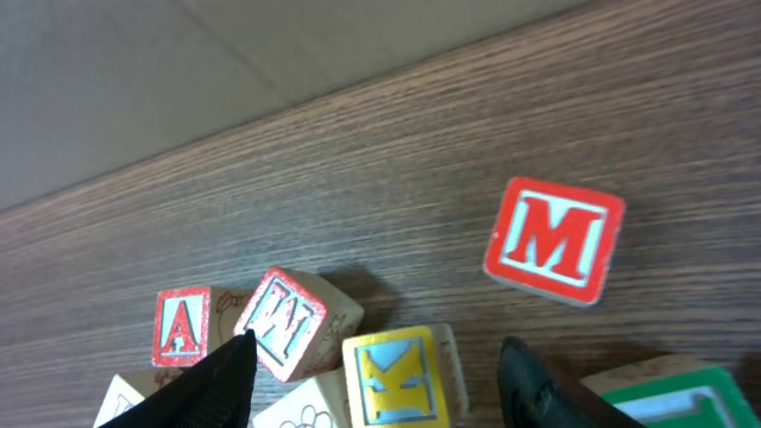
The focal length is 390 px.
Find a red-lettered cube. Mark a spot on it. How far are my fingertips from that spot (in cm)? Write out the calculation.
Where the fingertips would meet: pixel (376, 354), depth ~ 9.5 cm
Red-lettered cube: pixel (559, 220), depth ~ 11.0 cm
Ahead = object depth - fingertip depth = 11.0 - 9.5 = 1.5 cm
Right of the fingertips ~ 5.2 cm
Down from the fingertips ~ -3.3 cm
Total distance = sqrt(ahead**2 + right**2 + down**2) = sqrt(1.5**2 + 5.2**2 + (-3.3)**2) = 6.3 cm
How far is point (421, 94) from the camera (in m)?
0.176
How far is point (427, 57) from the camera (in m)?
0.178
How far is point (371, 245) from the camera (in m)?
0.166
